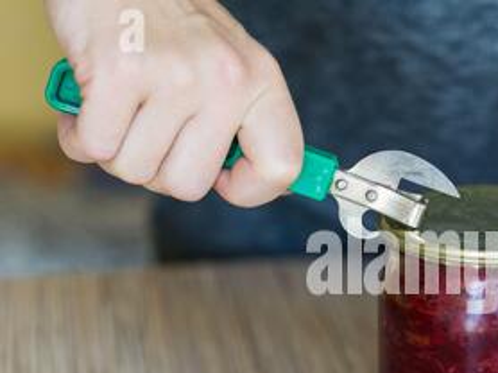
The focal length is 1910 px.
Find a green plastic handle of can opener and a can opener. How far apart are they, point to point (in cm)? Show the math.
Green plastic handle of can opener: pixel (310, 164), depth ≈ 73.8 cm
Can opener: pixel (325, 171), depth ≈ 73.7 cm
Offset in the image plane ≈ 0.6 cm
Depth offset = 73.8 − 73.7 = 0.1 cm
Distance = √(offset in the image plane² + depth offset²) = √(0.6² + 0.1²) = 0.6 cm
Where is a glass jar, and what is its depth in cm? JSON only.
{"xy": [488, 355], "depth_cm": 72.5}
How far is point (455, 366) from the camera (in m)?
0.729
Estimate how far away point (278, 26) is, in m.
0.988
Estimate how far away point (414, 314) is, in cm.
73.3
